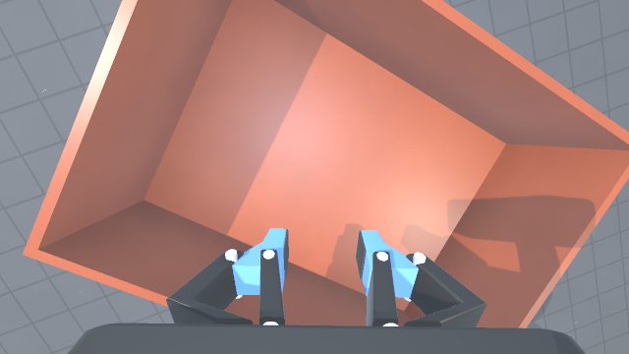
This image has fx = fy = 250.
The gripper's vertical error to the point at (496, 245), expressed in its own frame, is 1 inch down.
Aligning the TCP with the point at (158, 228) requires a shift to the left.
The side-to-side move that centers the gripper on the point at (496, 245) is 5 inches right.
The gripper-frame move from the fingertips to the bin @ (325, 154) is 0 inches right, 1 inch up and 3 inches forward.
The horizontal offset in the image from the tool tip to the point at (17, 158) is 8 inches left.
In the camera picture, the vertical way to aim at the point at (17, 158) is up.
